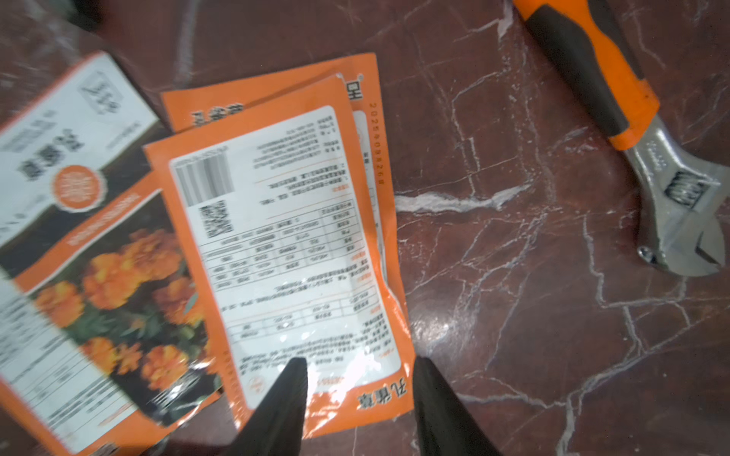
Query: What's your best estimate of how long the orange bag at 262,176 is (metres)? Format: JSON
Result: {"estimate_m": 0.180}
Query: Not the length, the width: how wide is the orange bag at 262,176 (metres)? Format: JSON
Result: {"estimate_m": 0.104}
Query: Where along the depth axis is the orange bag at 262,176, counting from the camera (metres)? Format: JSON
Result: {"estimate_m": 0.139}
